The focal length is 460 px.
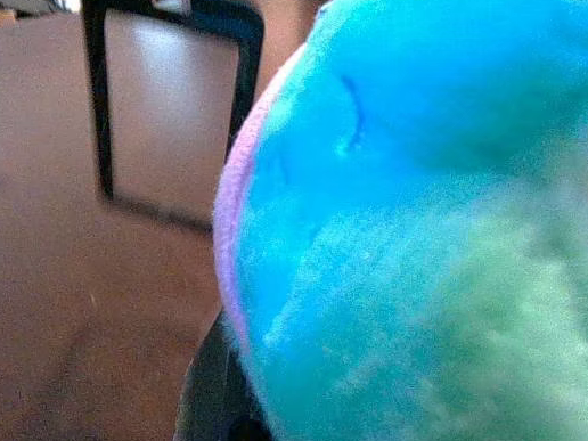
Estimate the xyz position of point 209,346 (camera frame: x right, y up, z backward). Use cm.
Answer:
(-1.4, -2.1, -7.5)

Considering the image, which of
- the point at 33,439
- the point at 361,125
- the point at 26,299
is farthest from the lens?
the point at 26,299

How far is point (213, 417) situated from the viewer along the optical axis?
6.8 cm

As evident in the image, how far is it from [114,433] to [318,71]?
0.155m

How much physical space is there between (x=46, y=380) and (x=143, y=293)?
0.184 ft

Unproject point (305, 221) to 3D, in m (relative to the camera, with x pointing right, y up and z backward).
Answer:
(0.002, 0.000, -0.061)

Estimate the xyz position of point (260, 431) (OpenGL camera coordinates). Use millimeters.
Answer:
(-5, -32, -71)

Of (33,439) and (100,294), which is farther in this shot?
(100,294)

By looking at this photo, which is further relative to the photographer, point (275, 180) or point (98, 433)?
point (98, 433)

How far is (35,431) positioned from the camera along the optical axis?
0.527 ft

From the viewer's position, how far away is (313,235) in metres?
0.061

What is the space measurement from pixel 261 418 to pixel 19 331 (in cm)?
17.2

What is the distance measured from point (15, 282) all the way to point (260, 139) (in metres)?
0.210

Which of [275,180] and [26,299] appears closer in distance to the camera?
[275,180]

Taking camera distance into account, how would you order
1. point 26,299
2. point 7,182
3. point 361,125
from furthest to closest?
point 7,182 > point 26,299 > point 361,125

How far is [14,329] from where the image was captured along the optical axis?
19.8cm

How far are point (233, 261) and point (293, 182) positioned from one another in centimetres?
1.5

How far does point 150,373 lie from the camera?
0.184m

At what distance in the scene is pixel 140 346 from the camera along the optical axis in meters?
0.194

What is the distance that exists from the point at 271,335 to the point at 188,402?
0.019 meters

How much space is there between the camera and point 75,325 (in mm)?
202

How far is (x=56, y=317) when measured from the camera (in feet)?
0.672

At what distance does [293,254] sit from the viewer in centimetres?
6.1
